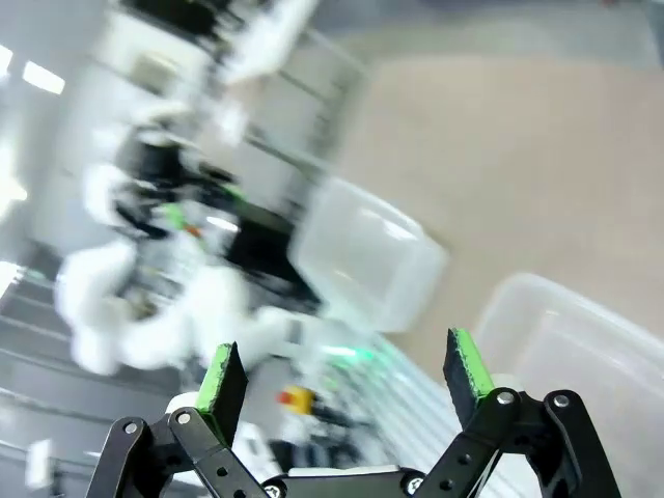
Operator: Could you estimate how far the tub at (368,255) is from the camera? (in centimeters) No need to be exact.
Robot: ~80cm
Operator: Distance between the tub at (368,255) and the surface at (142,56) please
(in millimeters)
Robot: ~4879mm
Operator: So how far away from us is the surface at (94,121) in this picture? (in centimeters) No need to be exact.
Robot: ~402cm
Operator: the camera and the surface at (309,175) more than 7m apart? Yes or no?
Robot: no
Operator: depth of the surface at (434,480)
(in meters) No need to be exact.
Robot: ~0.07m
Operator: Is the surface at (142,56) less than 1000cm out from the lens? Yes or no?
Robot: yes
